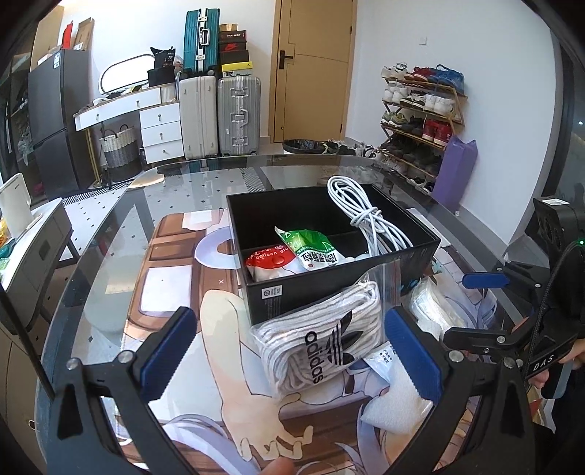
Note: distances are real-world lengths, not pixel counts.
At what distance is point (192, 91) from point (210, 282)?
5.736ft

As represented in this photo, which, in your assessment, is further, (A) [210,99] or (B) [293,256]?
(A) [210,99]

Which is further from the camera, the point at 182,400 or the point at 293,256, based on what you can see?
the point at 293,256

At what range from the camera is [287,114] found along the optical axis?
2123 millimetres

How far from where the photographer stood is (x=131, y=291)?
0.197 m

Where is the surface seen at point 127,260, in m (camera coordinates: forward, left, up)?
(0.233, 0.212, -0.023)

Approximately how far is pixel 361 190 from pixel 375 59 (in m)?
2.380

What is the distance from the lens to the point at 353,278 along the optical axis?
0.156 meters

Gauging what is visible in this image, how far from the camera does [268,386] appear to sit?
0.468 feet

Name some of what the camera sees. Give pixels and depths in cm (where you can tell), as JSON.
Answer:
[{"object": "green packet", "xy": [314, 249], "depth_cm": 21.8}, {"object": "black box", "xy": [413, 252], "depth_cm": 17.0}, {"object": "white foam sheet", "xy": [399, 406], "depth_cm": 10.8}, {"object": "shoe rack", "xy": [421, 113]}]

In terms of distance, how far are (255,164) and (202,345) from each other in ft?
1.467

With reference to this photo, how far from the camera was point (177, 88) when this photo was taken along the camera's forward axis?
1.267 meters

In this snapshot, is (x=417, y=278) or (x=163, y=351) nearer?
(x=163, y=351)

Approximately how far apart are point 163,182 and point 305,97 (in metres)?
2.206

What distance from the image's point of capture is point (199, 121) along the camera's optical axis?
4.864 ft

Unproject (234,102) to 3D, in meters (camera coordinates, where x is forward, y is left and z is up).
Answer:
(1.471, 0.442, 1.104)

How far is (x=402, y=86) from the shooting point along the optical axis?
1.235 m

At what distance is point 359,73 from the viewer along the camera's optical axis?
188.3 centimetres
